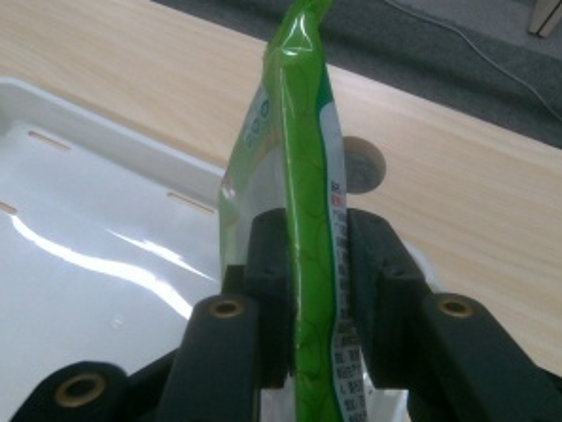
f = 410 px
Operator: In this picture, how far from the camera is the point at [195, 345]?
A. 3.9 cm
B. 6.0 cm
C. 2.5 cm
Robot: B.
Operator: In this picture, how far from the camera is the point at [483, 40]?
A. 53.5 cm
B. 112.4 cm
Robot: B.
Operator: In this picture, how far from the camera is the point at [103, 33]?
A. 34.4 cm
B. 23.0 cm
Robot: A.
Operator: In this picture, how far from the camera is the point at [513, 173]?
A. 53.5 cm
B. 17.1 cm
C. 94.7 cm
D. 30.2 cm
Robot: D.
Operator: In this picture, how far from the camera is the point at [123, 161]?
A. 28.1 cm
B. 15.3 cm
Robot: A.
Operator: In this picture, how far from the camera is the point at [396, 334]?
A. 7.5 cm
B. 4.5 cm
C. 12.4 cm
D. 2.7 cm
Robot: A.
